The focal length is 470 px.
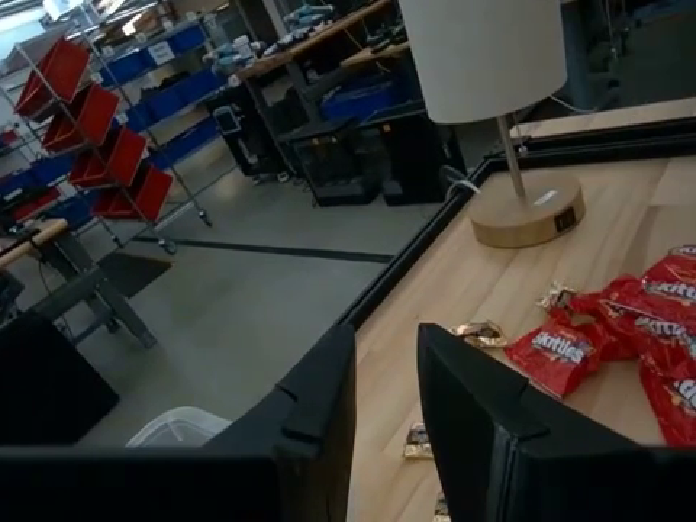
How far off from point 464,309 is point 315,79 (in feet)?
10.984

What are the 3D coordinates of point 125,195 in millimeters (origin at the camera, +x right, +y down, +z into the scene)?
(-1664, -492, 3459)

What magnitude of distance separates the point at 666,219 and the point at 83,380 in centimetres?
241.6

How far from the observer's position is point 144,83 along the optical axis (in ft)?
15.777

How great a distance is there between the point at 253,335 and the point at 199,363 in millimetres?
300

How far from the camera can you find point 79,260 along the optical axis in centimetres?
246.6

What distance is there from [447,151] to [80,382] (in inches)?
84.99

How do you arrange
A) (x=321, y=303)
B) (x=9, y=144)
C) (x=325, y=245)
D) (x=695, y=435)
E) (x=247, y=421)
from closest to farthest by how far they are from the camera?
(x=247, y=421) < (x=695, y=435) < (x=321, y=303) < (x=325, y=245) < (x=9, y=144)

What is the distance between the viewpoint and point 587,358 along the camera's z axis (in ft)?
1.267

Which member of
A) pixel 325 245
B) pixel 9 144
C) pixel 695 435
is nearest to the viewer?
pixel 695 435

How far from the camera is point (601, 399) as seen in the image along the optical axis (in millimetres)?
370

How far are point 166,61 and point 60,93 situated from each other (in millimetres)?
1801

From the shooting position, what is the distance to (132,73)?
14.996 ft

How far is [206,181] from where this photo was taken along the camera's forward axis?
499.8cm

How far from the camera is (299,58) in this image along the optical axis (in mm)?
3515

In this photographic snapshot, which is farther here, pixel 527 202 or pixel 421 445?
pixel 527 202

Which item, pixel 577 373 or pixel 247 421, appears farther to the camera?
pixel 577 373

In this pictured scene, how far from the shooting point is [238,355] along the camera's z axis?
7.341 ft

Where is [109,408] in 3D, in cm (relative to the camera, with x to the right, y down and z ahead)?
(-119.5, 73.7, 230.0)

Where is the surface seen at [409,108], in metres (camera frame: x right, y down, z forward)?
(0.330, -0.823, 2.541)

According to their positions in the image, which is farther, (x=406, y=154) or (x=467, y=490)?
(x=406, y=154)

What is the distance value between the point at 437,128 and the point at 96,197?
2717 millimetres

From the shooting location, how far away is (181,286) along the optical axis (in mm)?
3221
